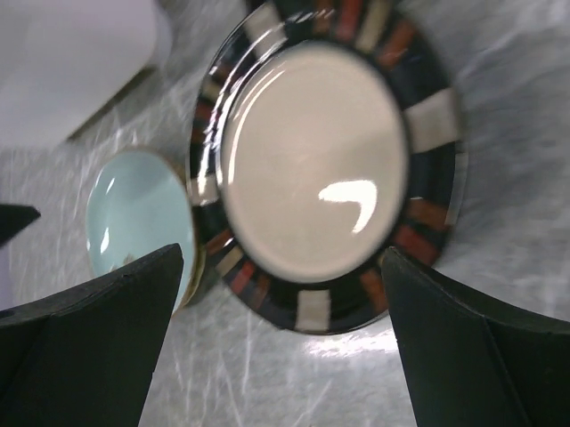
Give me the side offset to the round dark teal glazed plate seen at x=369, y=30, measured from the fingertips.
right: 4.8 cm
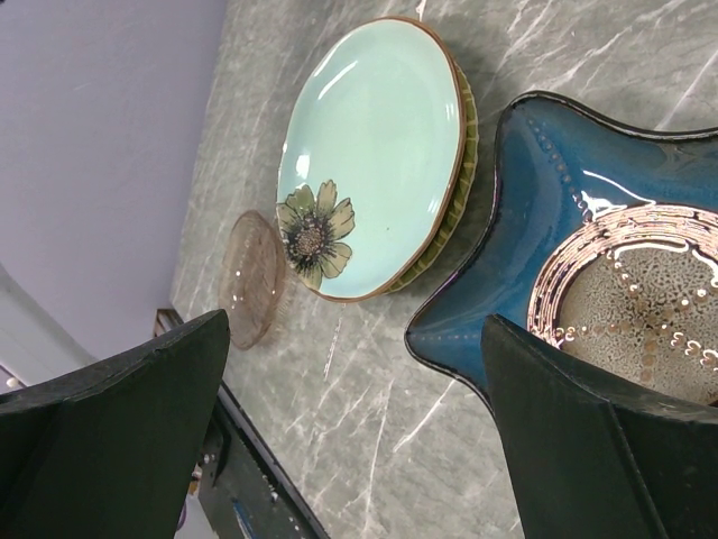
Give me the side offset to the blue star-shaped plate seen at x=572, y=165, measured from the fingertips.
right: 10.0 cm
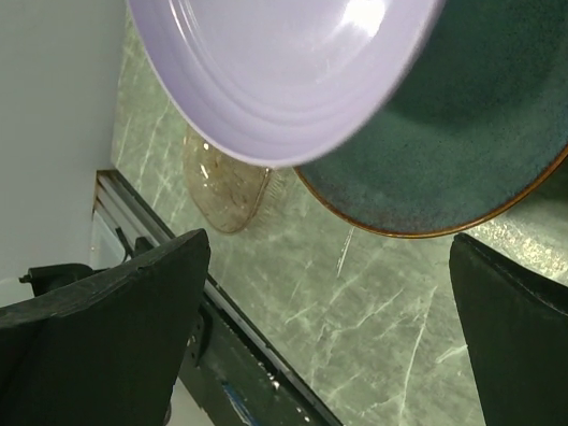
Give me the side offset to the round dark teal glazed plate seen at x=506, y=86, measured from the fingertips.
right: 8.0 cm
